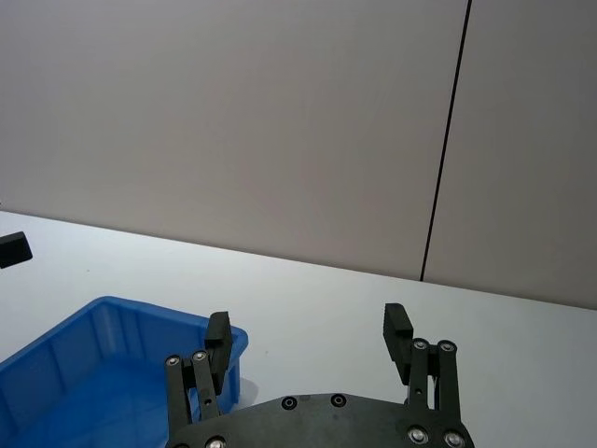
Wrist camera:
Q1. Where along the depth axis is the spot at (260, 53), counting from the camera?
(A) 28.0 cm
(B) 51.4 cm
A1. (B)

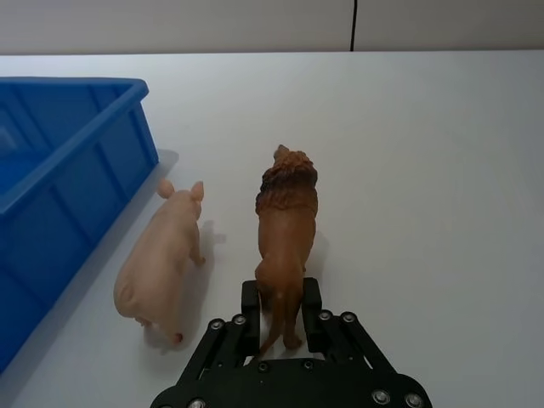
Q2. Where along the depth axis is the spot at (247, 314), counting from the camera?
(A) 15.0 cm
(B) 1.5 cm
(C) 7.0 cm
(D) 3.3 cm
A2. (A)

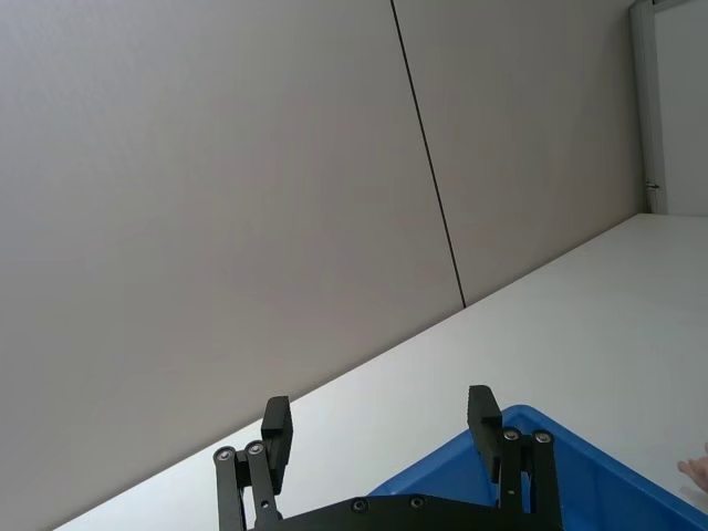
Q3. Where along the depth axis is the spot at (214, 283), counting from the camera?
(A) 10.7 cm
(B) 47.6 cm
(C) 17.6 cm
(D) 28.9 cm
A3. (B)

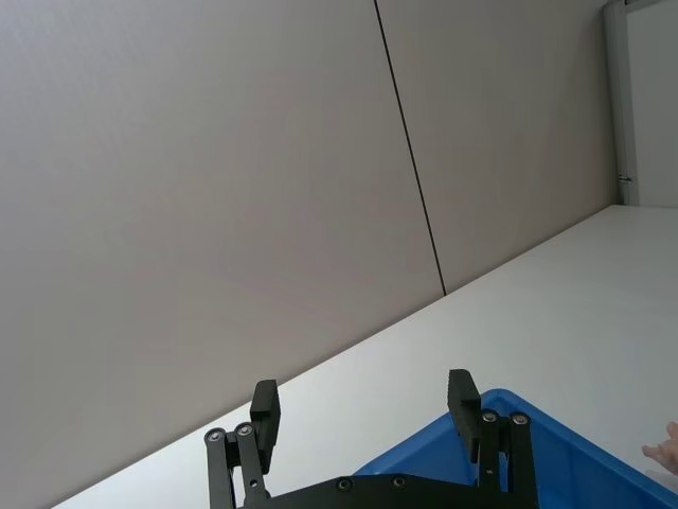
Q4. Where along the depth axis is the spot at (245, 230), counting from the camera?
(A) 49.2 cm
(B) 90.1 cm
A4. (A)

